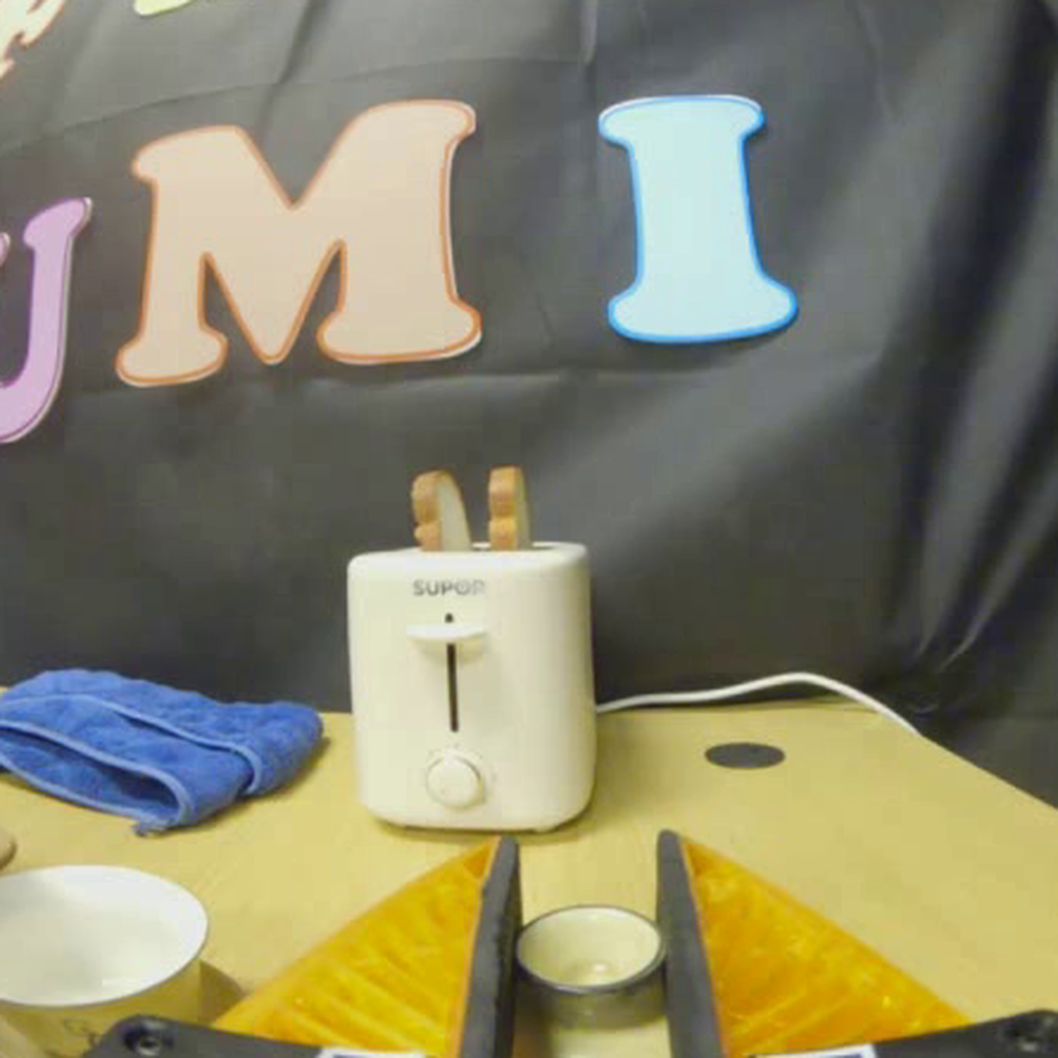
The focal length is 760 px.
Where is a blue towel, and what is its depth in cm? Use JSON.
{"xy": [115, 742], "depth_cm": 41.6}
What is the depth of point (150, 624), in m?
0.724
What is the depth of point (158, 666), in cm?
73.0
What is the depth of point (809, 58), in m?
0.672
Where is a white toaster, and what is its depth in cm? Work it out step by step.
Position in the image: (464, 619)
Opposite edges: (352, 694), (590, 684)
Apparent size = sqrt((590 - 352)^2 + (694 - 684)^2) = 238 px
Actual size: about 14.2 cm
Distance = focal length * actual size / apparent size = 760 * 14.2 / 238 = 45.3 cm
